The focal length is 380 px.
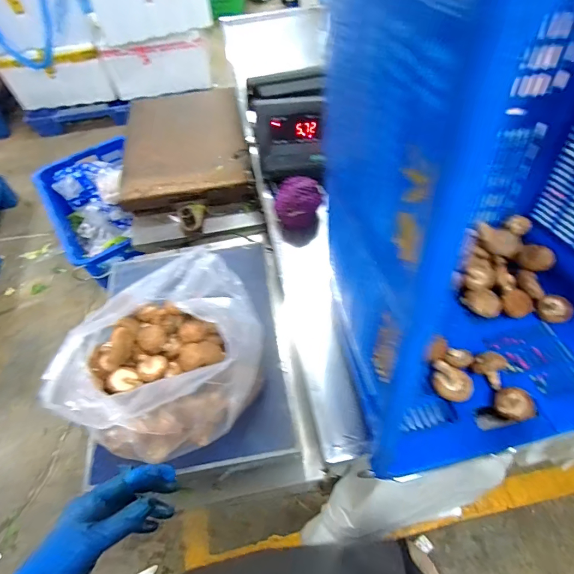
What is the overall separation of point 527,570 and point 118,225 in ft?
6.670

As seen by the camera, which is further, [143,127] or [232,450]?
[143,127]

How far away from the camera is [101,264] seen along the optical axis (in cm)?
151.7

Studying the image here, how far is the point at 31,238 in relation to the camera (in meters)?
2.210

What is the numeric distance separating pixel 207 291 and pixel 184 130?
1.542m

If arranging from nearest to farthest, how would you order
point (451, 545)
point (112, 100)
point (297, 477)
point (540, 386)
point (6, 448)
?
point (540, 386) < point (297, 477) < point (451, 545) < point (6, 448) < point (112, 100)

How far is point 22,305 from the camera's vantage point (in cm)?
185.7

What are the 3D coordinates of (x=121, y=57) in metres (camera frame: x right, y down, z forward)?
(-0.987, -1.376, 2.266)

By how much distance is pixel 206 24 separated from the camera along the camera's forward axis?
2.298 metres

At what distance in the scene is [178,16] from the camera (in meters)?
2.161

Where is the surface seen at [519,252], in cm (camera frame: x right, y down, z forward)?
(44.1, -6.6, 71.9)

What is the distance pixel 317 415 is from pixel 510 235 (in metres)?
0.617

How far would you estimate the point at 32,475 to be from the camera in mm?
1423

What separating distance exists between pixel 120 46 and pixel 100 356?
2220 mm

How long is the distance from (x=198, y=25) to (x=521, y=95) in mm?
2286

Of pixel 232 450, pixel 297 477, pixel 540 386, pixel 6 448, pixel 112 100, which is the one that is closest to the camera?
pixel 540 386

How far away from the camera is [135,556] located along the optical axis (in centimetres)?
125.1

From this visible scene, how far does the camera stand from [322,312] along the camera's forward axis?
1018 mm

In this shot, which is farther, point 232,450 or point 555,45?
point 232,450

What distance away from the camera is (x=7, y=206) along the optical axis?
6.926 ft

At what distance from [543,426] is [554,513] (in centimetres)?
104.9

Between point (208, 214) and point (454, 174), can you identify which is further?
point (208, 214)

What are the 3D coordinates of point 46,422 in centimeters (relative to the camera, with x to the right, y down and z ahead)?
(-95.3, 53.5, 150.1)
